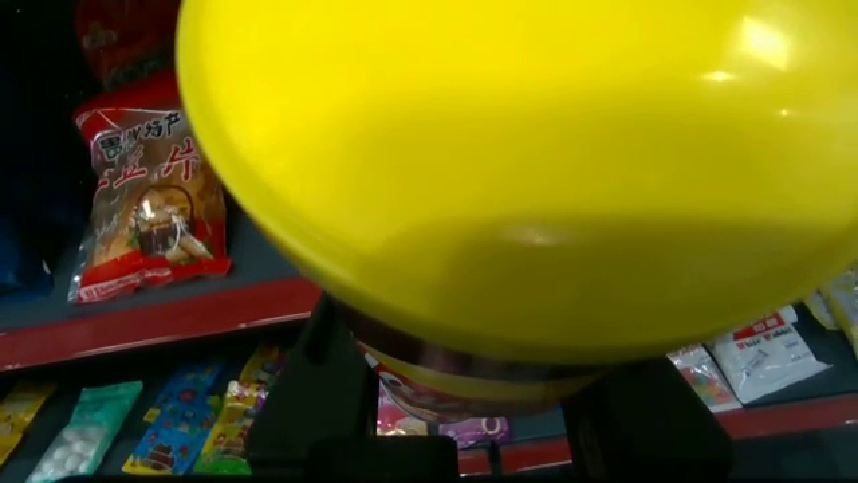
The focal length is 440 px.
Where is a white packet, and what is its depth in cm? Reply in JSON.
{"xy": [764, 356], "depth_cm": 63.9}
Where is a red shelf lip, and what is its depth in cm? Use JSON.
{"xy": [272, 302], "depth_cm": 41.2}
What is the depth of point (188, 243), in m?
0.431
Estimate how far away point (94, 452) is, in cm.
75.8
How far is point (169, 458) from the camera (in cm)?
74.6
